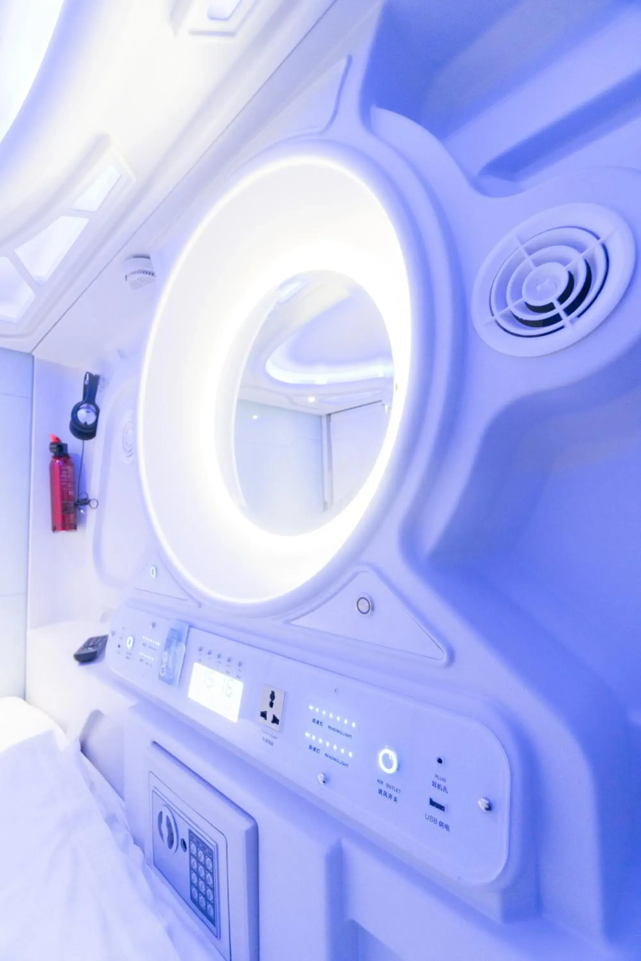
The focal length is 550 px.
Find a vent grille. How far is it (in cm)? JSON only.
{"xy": [553, 279], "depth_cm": 51.3}
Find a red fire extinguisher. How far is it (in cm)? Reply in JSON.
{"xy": [62, 487], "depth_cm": 140.5}
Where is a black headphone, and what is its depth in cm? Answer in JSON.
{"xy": [86, 410], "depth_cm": 136.2}
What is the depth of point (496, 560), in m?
0.605
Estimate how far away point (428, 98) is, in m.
0.719
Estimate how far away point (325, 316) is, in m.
1.032
